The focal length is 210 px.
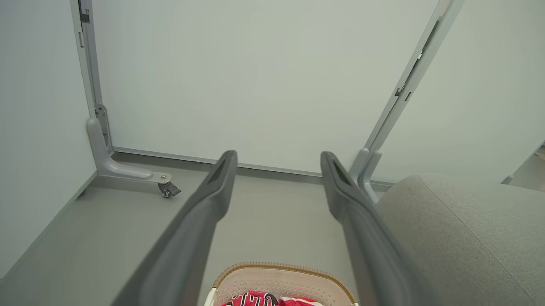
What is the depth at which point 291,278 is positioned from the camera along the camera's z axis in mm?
459

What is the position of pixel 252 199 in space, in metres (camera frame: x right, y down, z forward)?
(-0.077, 0.201, 0.795)

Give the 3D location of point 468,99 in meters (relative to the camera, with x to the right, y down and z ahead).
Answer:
(0.771, -0.188, 0.794)

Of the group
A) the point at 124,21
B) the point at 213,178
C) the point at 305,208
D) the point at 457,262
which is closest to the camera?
the point at 213,178

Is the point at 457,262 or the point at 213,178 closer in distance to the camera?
the point at 213,178

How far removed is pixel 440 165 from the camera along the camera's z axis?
38.25 inches

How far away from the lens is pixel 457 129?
0.867 meters

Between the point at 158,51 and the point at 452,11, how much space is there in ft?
2.948

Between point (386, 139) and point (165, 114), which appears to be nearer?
point (165, 114)

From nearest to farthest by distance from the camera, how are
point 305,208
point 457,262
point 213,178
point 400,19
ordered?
1. point 213,178
2. point 457,262
3. point 400,19
4. point 305,208

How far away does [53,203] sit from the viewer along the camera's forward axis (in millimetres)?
455

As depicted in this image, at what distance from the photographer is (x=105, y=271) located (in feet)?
1.580

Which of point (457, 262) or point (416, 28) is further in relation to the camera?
point (416, 28)

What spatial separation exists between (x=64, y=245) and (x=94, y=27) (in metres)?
0.575

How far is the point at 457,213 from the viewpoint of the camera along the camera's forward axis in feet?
1.504

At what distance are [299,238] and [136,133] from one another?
66.3cm

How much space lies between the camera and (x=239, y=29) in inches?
23.00

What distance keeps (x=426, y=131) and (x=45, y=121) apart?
1.197 m

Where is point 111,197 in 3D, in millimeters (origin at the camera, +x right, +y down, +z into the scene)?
(-514, 160, 650)

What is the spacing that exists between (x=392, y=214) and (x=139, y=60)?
0.853 metres

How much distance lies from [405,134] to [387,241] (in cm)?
94.9

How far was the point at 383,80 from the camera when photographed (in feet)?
2.367

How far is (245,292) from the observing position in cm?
46.7
